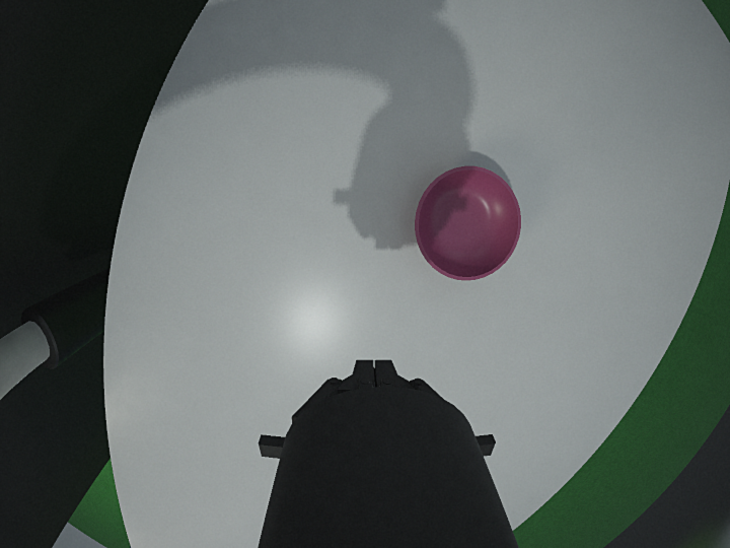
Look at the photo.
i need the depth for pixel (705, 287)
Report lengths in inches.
About 44.9 in from the camera.

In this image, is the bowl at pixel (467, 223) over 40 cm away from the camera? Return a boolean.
False

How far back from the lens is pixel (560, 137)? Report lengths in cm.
Around 24.1 cm.

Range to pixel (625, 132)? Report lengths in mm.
238 mm, roughly.

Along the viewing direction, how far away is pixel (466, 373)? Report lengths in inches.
Looks like 12.0 in.

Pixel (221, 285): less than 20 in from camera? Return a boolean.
True

